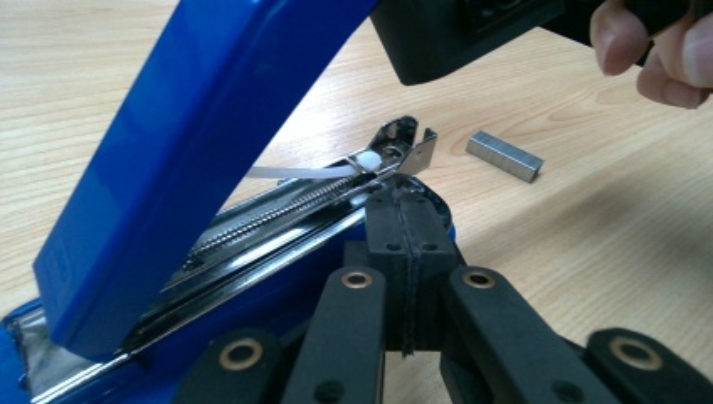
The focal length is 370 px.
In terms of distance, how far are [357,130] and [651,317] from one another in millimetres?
146

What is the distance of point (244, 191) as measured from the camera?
152 mm

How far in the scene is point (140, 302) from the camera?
0.063m

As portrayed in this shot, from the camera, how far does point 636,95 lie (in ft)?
0.893

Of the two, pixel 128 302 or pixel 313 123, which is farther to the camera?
pixel 313 123

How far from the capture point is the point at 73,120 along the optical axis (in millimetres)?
176

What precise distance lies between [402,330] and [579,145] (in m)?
0.185

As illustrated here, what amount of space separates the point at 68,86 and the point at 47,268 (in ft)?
0.615

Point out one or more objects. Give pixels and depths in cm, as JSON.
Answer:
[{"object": "blue lid", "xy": [194, 143], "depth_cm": 6.0}, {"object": "bright metal magazine channel", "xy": [286, 209], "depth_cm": 9.0}]

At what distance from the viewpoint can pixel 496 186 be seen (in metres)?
0.171

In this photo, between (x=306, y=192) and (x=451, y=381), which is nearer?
(x=451, y=381)

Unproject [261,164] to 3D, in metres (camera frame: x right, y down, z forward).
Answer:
(-0.043, -0.017, 0.166)

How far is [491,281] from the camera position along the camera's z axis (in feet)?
0.225

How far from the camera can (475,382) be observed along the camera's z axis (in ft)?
0.209

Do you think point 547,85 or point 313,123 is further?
point 547,85

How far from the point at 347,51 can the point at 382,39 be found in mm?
210

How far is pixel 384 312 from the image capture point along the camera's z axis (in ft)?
0.199

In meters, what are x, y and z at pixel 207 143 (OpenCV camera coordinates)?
(-0.025, -0.010, 0.061)
